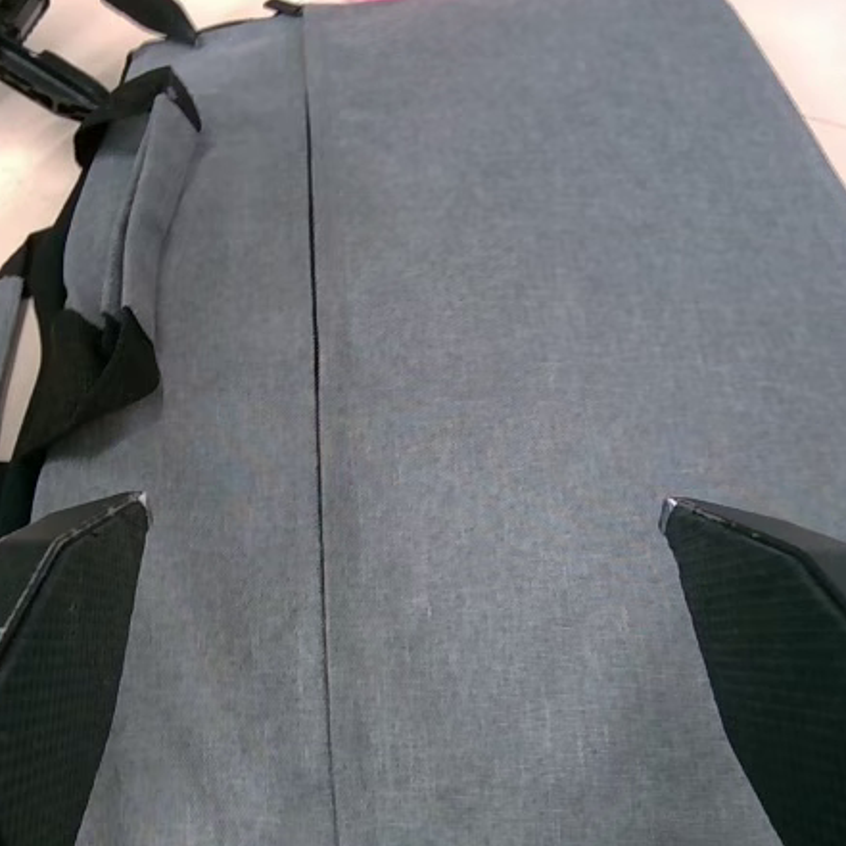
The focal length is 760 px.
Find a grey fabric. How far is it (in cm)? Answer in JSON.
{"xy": [210, 810], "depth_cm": 17.3}
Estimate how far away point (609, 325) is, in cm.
23.1
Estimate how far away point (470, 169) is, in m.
0.276
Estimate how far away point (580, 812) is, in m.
0.164
